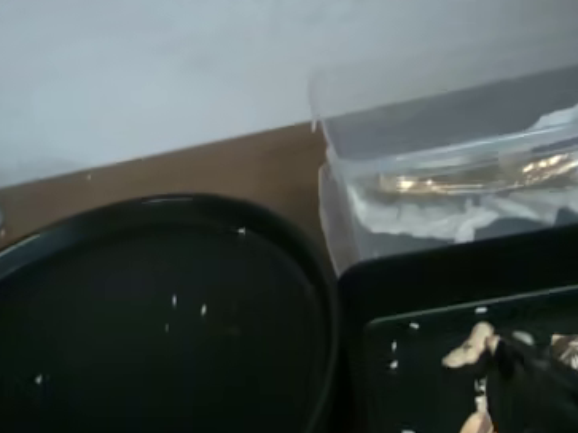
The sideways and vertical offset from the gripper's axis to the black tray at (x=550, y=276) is 186 mm right and 115 mm down.
